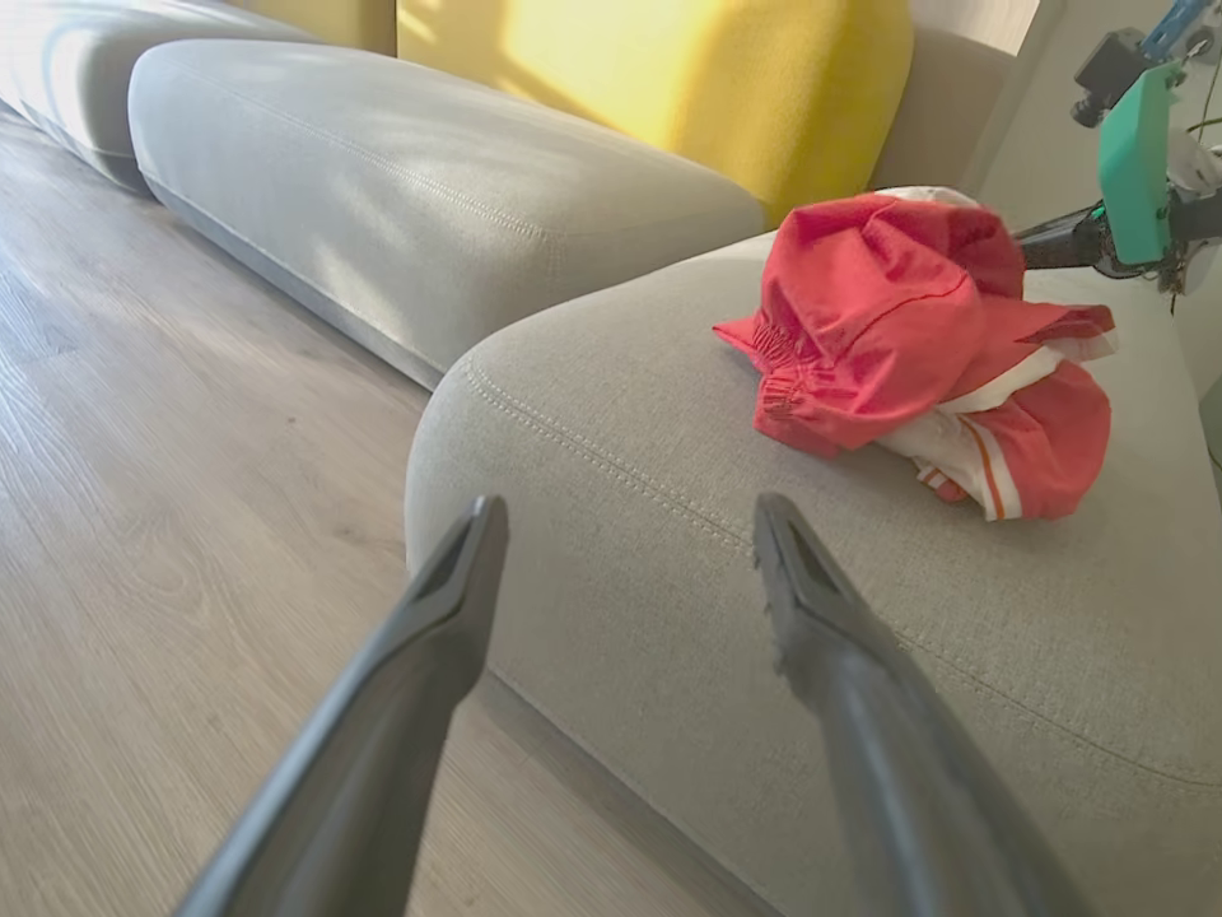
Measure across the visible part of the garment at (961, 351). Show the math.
Physical size: about 20.0 cm
Opposite edges: (764, 279), (1108, 406)
Apparent size = sqrt((1108 - 764)^2 + (406 - 279)^2) = 367 px
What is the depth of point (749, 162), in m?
1.02
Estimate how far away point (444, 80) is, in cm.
106.5
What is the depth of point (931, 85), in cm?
110.6
